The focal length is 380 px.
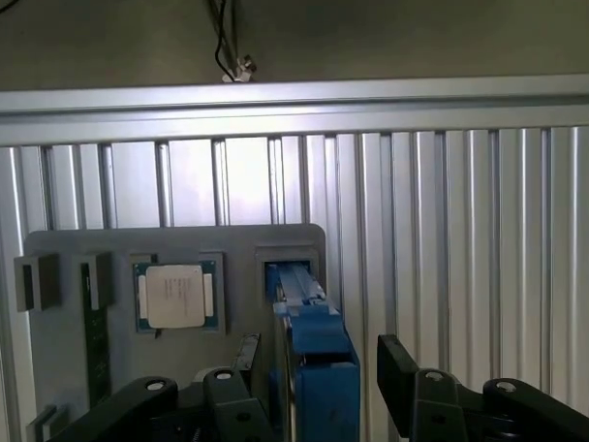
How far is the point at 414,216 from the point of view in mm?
278

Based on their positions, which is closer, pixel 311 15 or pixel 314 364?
pixel 314 364

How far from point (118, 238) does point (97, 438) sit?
199mm

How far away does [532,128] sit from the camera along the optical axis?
28.2cm

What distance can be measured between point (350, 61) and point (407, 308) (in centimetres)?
96.2

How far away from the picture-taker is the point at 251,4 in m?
1.068

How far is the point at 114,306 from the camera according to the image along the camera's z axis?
0.258 metres

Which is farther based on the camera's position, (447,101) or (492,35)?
(492,35)

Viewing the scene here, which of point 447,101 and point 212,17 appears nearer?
point 447,101

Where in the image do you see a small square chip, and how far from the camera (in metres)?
(174, 295), 0.248 metres

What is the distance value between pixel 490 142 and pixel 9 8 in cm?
130.7

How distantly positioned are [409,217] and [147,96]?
0.203 m

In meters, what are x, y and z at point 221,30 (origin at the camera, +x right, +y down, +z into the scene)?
(-0.203, -0.529, 1.060)

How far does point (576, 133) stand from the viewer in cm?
28.4

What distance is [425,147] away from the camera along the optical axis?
0.277m

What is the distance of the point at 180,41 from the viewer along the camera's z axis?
3.503 feet

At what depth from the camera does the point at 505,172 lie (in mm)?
281

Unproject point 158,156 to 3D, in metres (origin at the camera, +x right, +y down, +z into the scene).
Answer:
(-0.096, -0.045, 0.267)
